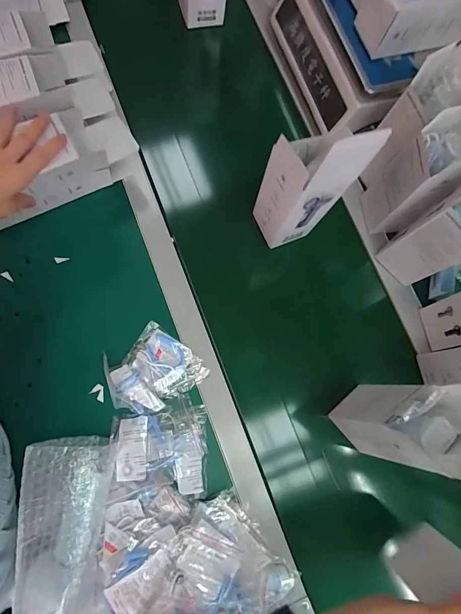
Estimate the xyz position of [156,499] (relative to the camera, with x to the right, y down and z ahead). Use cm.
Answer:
(-9.6, 24.9, 43.7)

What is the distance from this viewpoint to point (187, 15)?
0.646 metres

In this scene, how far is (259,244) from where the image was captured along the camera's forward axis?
2.474 feet

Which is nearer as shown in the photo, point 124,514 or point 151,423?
point 124,514

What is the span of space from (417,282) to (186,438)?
0.430m

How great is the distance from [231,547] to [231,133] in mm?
939

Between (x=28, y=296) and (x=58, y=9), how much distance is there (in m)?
0.525

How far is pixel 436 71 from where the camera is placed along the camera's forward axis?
458 millimetres

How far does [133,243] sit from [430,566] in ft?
1.892

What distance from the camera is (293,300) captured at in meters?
0.779

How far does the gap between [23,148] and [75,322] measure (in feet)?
0.785

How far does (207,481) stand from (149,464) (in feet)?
0.282

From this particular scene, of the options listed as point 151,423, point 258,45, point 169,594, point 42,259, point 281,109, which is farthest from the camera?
point 281,109

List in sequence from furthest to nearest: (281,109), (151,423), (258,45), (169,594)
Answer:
1. (281,109)
2. (258,45)
3. (151,423)
4. (169,594)

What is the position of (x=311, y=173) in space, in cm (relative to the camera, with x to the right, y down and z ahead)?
(9.1, -15.0, 39.7)

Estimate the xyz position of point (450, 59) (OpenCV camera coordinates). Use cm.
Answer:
(27.3, -30.7, 44.6)

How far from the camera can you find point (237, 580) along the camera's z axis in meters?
0.422

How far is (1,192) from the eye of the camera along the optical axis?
1.261ft

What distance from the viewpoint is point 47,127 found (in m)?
0.420

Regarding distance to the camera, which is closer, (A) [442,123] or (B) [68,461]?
(B) [68,461]

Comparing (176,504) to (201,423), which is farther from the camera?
(201,423)

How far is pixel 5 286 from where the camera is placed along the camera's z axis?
0.510 metres

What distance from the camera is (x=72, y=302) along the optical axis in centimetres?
52.4
